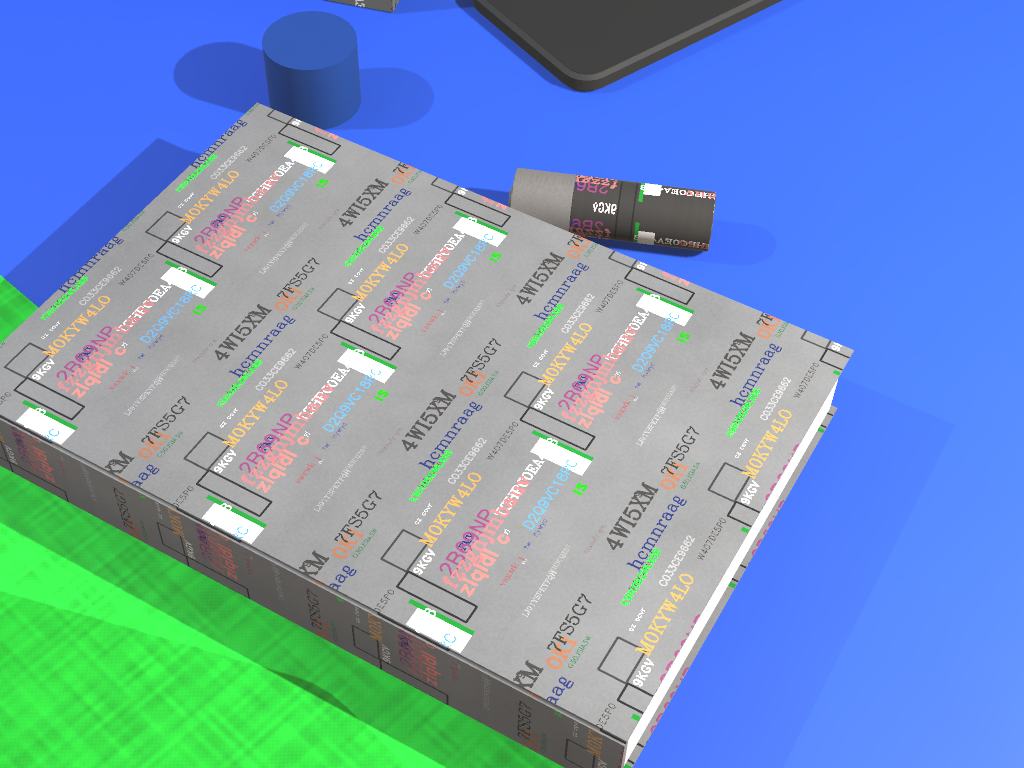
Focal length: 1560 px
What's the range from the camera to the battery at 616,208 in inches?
21.1
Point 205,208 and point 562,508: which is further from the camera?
point 205,208
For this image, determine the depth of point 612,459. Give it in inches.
17.8
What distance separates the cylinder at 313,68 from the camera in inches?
22.2
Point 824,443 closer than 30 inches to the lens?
yep
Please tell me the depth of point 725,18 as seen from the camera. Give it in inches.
24.6
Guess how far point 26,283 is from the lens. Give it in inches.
21.0
